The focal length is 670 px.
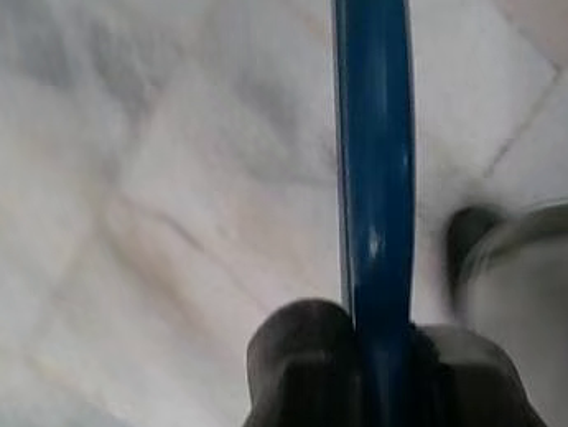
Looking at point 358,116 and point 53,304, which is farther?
point 53,304

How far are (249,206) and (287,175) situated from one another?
4.7cm

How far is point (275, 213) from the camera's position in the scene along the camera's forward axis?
0.63 metres

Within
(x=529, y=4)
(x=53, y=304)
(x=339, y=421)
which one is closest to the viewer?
(x=339, y=421)

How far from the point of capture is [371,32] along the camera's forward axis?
0.276ft

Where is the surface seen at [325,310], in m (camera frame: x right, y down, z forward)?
(0.006, 0.013, 0.090)

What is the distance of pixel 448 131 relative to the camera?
594 millimetres

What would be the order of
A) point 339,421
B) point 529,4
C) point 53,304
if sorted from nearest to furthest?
point 339,421
point 529,4
point 53,304

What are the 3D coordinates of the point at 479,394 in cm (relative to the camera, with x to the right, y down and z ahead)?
(2.1, 2.0, 7.1)

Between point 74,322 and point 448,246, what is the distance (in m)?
0.38

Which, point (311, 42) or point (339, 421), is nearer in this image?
point (339, 421)

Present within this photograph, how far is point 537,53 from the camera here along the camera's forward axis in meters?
0.57

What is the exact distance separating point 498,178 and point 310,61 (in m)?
0.20

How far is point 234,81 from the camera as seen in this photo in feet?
2.04

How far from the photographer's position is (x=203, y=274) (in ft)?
2.14

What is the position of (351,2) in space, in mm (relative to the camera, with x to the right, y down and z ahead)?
(8, -26, 86)

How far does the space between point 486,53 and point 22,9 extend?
0.42 metres

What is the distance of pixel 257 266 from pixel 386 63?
56.3 cm

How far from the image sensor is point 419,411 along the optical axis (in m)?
0.08

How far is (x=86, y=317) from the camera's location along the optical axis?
67.9 cm

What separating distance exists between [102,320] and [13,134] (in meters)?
0.20

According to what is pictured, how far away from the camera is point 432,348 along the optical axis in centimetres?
8.0

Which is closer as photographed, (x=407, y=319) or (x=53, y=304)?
(x=407, y=319)
